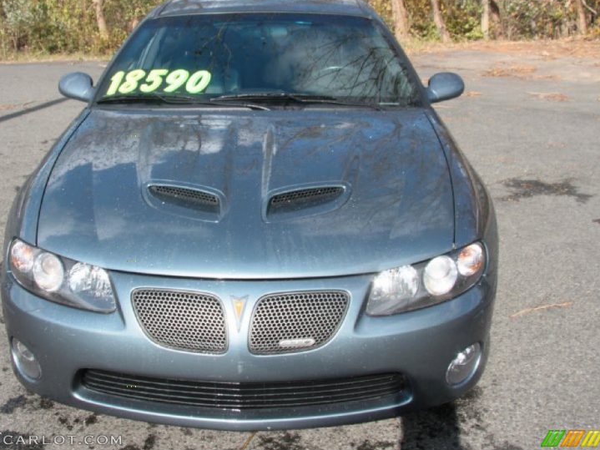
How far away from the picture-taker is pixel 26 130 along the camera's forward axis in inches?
323

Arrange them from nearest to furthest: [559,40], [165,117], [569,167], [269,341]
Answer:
[269,341], [165,117], [569,167], [559,40]

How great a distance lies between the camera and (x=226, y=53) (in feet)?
12.8

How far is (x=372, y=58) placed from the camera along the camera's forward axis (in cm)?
403

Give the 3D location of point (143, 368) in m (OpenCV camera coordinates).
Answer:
(-0.50, 0.45, 2.40)

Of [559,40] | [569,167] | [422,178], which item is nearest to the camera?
[422,178]

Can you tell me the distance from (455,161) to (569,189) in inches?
121

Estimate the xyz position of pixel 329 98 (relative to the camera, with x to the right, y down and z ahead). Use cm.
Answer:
(14, -61, 368)

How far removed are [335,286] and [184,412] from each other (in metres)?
0.65

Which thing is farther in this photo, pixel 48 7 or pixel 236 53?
pixel 48 7

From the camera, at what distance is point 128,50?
414 centimetres

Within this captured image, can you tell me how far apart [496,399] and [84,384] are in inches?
61.8

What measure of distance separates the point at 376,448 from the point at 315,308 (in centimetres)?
65

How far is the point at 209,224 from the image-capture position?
8.44 feet

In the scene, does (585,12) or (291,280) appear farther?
(585,12)

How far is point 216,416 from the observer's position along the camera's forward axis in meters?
2.46

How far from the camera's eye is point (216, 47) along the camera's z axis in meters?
3.98

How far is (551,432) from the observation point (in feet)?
9.16

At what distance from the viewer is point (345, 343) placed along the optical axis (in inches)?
94.0

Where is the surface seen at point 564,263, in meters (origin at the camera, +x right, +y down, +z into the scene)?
(1.53, 0.22, 4.40)

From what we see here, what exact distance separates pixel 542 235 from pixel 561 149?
2600mm

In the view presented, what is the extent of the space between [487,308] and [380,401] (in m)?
0.50
